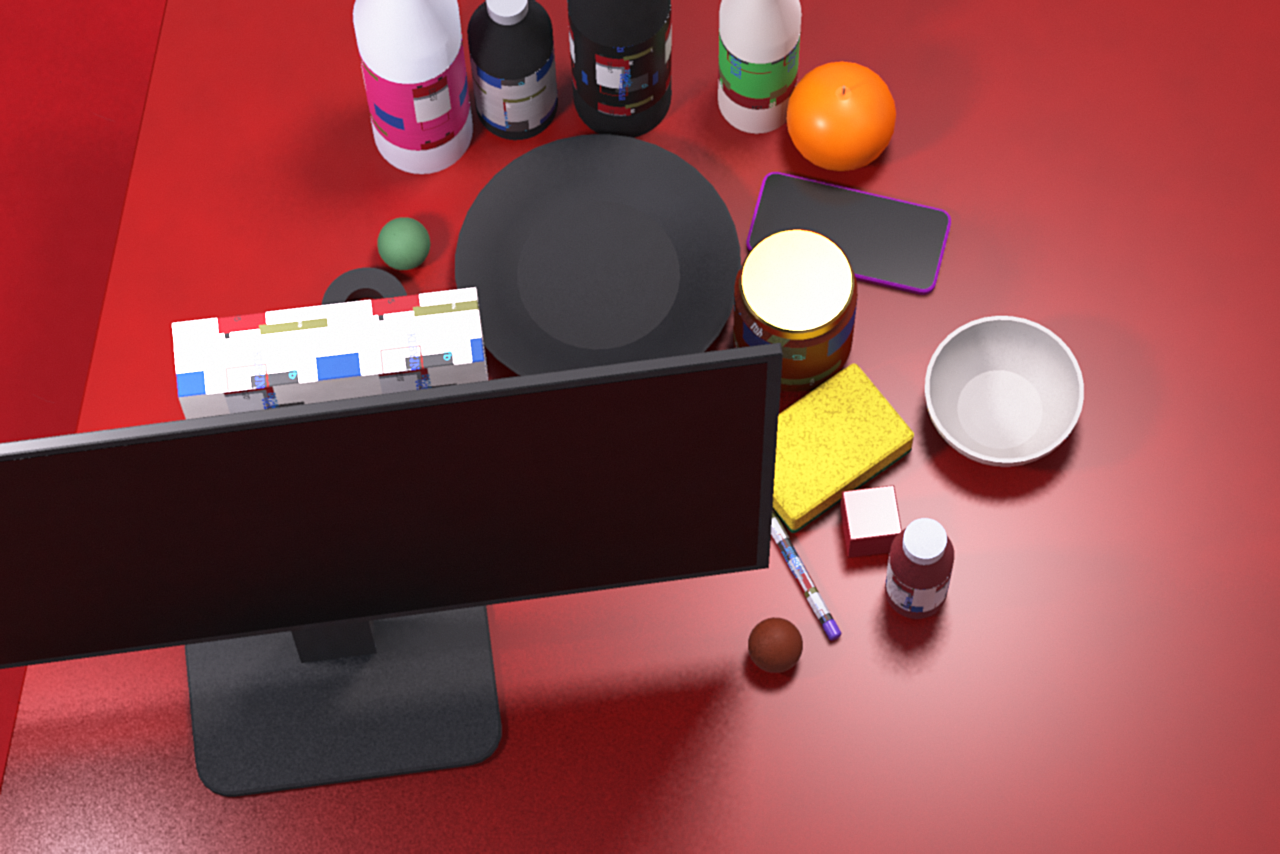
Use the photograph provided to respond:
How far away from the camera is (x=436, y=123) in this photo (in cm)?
269.6

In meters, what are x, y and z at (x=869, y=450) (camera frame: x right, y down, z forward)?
(0.168, 0.017, 2.645)

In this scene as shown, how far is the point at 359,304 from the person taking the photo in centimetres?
241.8

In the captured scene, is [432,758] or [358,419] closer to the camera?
[358,419]

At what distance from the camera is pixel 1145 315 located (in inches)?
106.96

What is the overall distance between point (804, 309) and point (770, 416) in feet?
1.146

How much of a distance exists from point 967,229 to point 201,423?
0.789m

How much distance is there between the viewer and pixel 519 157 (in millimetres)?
2744

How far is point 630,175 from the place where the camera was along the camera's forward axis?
9.025ft

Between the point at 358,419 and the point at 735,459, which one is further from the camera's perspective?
the point at 735,459

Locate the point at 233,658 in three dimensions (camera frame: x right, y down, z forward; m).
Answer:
(-0.293, 0.167, 2.614)

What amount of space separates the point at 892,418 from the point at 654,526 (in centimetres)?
30.3

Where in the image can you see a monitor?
(378, 547)

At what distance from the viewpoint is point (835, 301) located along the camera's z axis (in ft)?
8.546

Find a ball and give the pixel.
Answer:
(403, 243)

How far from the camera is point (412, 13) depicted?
256.6cm

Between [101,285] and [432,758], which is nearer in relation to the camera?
[432,758]

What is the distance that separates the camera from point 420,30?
8.460 ft

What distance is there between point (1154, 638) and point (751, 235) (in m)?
0.430
